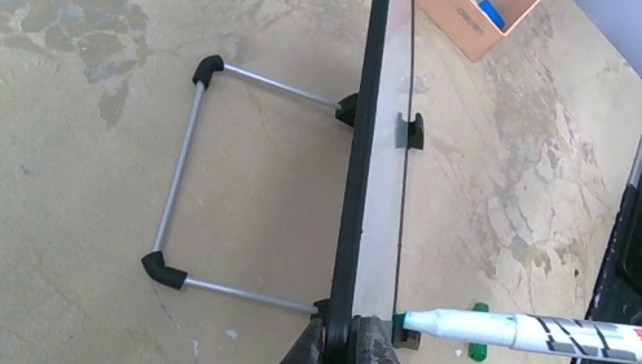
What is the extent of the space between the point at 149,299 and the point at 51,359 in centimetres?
5.4

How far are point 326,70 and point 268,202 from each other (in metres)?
0.131

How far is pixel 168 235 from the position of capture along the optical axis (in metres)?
0.324

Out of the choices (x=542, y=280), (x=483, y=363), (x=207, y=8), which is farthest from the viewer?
(x=542, y=280)

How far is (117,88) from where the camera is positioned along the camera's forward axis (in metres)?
0.351

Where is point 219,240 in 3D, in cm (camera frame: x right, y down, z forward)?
(-5.9, 3.5, 33.6)

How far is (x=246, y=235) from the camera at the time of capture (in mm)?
346

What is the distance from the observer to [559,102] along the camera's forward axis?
1.915 ft

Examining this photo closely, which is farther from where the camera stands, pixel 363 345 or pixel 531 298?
pixel 531 298

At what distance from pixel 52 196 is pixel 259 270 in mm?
117

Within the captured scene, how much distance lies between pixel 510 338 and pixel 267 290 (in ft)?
0.704

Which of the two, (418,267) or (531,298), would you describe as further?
(531,298)

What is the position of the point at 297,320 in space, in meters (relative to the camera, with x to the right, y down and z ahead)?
(-0.014, 0.084, 0.335)

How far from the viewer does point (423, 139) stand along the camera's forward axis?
0.424 meters

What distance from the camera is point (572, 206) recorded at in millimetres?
516

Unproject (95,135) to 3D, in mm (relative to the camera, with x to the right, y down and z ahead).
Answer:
(-126, -25, 331)

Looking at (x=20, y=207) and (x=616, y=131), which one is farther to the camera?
(x=616, y=131)

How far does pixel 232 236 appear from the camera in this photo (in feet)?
1.119

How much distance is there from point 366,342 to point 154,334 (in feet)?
0.670

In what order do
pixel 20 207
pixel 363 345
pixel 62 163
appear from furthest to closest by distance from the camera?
pixel 62 163 → pixel 20 207 → pixel 363 345

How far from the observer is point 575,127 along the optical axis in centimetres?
57.8

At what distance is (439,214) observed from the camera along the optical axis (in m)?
0.429

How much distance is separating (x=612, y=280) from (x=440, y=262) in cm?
20.5
